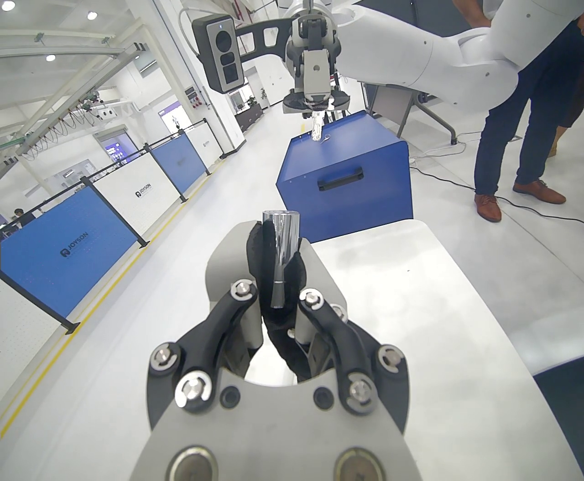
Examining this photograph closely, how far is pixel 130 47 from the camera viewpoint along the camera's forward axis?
3894 mm

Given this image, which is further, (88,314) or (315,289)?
(88,314)

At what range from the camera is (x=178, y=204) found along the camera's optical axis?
171.86 inches

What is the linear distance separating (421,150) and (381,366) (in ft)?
9.47

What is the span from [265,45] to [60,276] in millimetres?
3160

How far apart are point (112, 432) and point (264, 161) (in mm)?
4253

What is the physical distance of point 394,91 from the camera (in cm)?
221.8

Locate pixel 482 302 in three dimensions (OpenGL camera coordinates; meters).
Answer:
(0.396, -0.114, -0.405)

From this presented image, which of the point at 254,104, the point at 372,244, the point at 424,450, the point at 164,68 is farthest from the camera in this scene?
the point at 254,104

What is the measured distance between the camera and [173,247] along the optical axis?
2835 mm

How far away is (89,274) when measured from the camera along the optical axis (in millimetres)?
2546

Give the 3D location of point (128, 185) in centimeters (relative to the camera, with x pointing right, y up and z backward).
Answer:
(-236.0, 93.2, -333.1)

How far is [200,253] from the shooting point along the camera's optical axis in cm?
237.1

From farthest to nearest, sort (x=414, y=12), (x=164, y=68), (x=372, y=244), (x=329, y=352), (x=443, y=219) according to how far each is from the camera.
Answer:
(x=164, y=68) > (x=414, y=12) > (x=443, y=219) > (x=372, y=244) > (x=329, y=352)

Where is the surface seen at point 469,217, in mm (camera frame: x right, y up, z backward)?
(1230, 173, -1357)

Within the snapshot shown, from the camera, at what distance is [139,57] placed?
4543mm

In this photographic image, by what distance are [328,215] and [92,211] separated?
327.9 cm

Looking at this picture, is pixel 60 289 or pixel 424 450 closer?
pixel 424 450

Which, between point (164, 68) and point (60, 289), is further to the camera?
point (164, 68)

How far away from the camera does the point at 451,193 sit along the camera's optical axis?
160.6 centimetres

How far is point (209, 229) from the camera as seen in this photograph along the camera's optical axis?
2805 millimetres

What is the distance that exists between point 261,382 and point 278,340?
0.39m

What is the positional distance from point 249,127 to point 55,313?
24.669 feet
